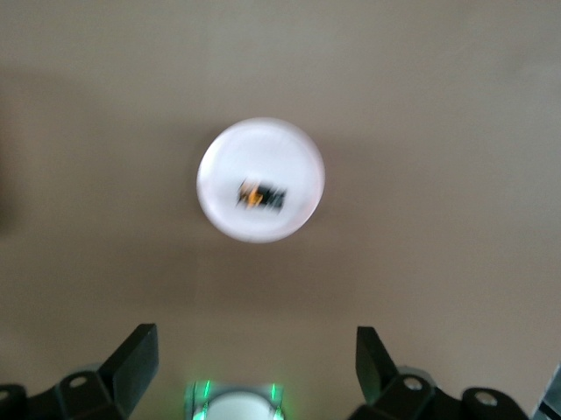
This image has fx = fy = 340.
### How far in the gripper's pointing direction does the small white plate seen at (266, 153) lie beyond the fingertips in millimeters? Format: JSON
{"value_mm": 360}

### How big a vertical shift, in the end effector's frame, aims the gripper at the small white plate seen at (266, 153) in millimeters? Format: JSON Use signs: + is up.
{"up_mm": 106}

